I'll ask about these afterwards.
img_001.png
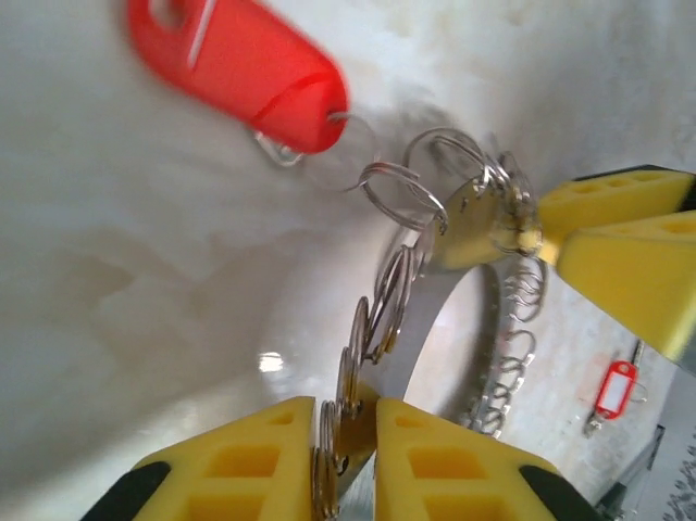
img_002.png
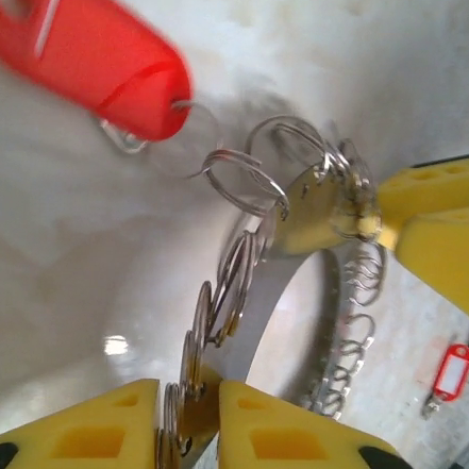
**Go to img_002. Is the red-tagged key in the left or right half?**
left

